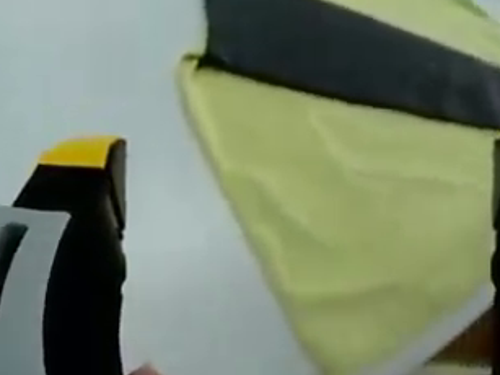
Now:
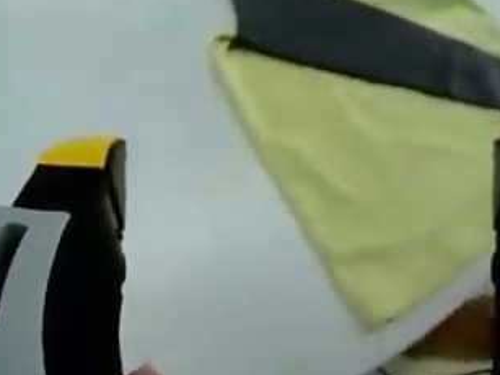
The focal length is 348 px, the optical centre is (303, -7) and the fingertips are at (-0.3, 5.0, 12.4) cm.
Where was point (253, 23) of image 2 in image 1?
[226, 39]
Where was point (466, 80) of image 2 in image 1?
[462, 98]
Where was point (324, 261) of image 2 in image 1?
[284, 308]
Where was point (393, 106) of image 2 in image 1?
[376, 131]
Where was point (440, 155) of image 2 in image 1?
[426, 188]
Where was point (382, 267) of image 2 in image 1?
[350, 315]
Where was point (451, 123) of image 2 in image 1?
[442, 148]
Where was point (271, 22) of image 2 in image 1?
[246, 36]
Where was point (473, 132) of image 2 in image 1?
[466, 159]
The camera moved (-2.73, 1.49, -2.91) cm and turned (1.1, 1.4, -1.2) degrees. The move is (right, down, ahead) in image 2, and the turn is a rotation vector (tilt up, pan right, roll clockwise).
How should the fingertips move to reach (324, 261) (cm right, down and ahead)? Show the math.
Same point in image 1: (284, 308)
Lens distortion: too large to triangulate
Depth ≈ 15.0 cm
Right of the camera ≈ 1.2 cm
Down from the camera ≈ 14.8 cm
Offset = (right, down, depth) - fingertips = (1.2, 14.8, 15.0) - (-0.3, 5.0, 12.4) = (1.5, 9.8, 2.6) cm
Is that point where the fingertips would close? no
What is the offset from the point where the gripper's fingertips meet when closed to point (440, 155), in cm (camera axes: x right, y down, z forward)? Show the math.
Same point in image 1: (426, 188)
Lens distortion: too large to triangulate
Depth ≈ 22.7 cm
Right of the camera ≈ 10.4 cm
Down from the camera ≈ 12.2 cm
Offset = (right, down, depth) - fingertips = (10.4, 12.2, 22.7) - (-0.3, 5.0, 12.4) = (10.7, 7.2, 10.3) cm
Is that point where the fingertips would close? no
